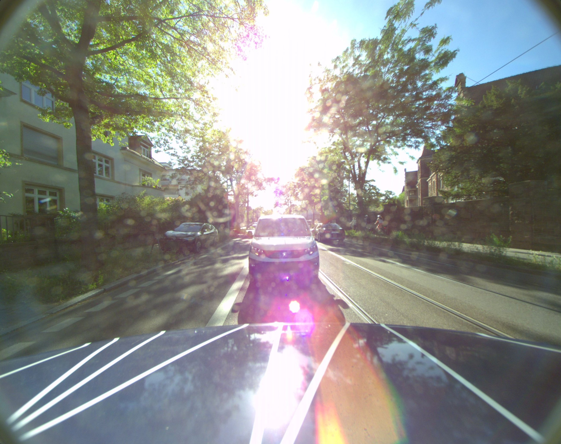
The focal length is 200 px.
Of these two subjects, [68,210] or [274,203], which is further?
[274,203]

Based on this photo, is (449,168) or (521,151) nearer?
(521,151)

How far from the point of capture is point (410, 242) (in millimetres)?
9701

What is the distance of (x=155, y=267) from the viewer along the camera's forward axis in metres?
7.28

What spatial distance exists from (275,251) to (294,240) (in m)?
0.88

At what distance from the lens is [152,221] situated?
13.5 metres

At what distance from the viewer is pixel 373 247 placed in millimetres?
11992

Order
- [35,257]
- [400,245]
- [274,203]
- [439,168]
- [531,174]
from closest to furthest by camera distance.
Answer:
[35,257], [400,245], [531,174], [439,168], [274,203]

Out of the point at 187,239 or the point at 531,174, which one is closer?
the point at 187,239

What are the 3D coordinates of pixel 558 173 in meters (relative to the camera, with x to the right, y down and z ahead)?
(14.68, -2.69, 10.45)

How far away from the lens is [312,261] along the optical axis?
454 cm

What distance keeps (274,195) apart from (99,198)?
208ft

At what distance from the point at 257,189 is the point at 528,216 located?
3463 cm

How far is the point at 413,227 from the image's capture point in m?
14.6

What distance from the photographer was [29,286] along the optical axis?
4630 mm

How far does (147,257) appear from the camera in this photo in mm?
8030

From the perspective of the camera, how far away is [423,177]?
55376mm

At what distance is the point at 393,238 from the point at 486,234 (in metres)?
3.96

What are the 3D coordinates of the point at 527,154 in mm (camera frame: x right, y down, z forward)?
(12914, -3675, 10365)

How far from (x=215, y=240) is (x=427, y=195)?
62.1m

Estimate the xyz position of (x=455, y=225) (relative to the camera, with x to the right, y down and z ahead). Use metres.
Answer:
(9.89, 0.09, 11.20)

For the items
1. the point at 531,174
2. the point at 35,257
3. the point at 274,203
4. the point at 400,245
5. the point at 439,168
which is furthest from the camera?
the point at 274,203

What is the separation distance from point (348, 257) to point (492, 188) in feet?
49.2
